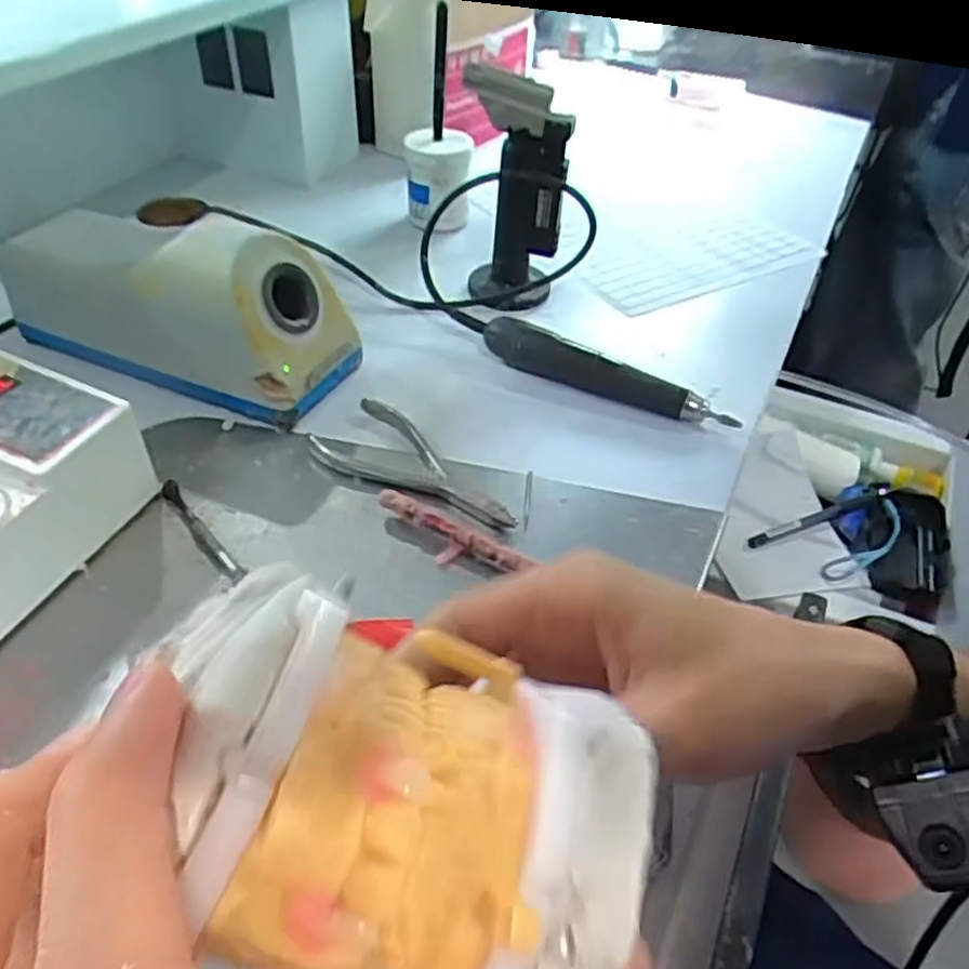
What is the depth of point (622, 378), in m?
0.488
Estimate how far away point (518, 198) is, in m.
0.515
